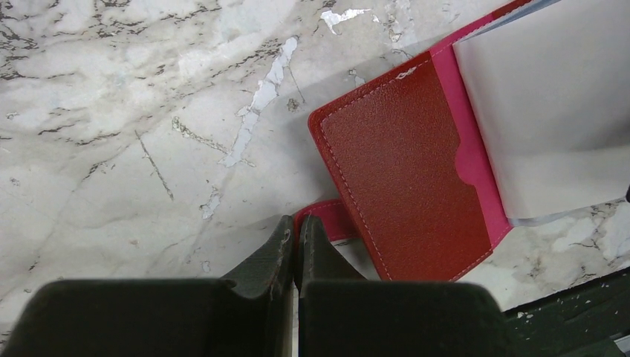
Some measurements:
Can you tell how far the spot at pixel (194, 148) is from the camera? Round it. Approximately 5 inches
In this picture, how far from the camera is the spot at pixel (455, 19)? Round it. Approximately 6 inches
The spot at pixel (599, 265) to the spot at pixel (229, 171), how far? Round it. Approximately 9 inches
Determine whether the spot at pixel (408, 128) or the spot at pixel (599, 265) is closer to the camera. The spot at pixel (408, 128)
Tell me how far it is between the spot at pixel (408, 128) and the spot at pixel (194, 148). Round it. Approximately 4 inches
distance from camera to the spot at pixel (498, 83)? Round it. Approximately 5 inches
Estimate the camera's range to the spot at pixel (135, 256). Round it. Approximately 6 inches
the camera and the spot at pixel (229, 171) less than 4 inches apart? No
